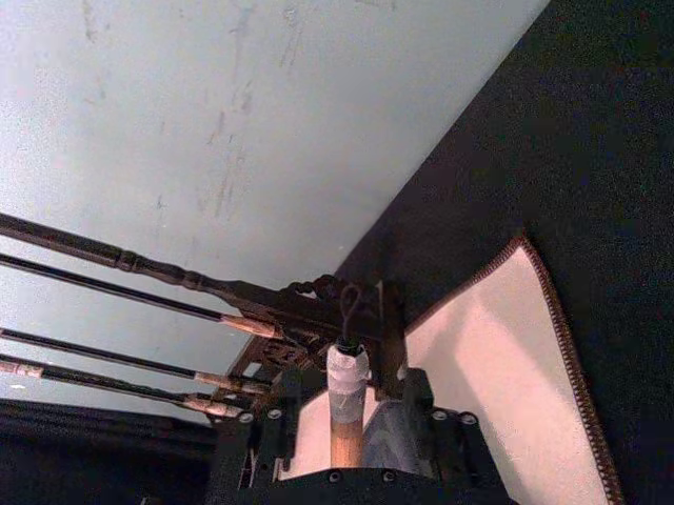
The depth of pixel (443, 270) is 298 mm.
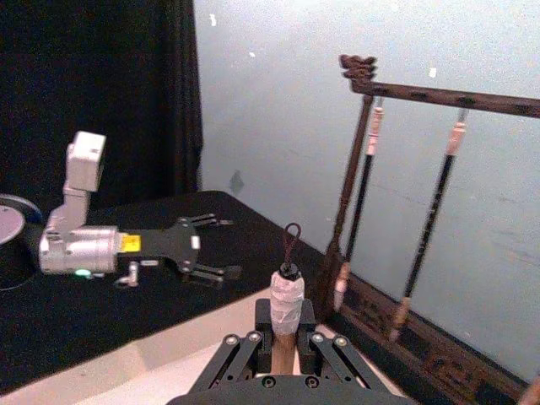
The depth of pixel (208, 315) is 493 mm.
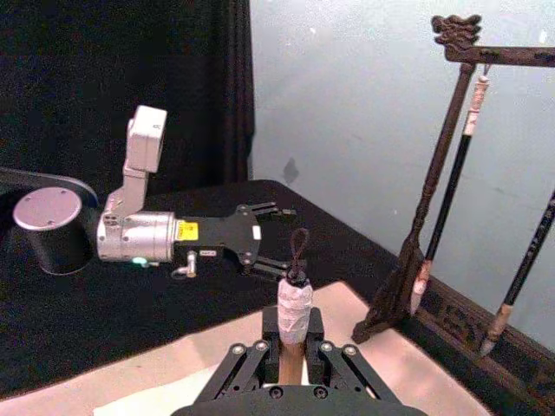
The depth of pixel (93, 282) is 518 mm.
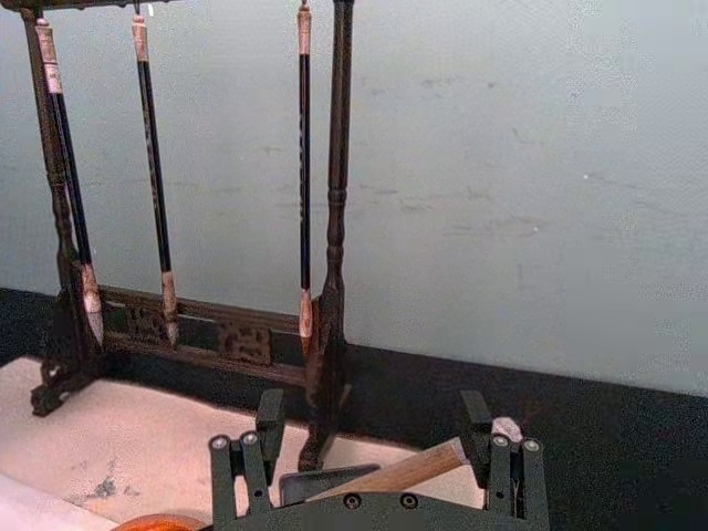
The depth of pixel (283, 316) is 338 mm.
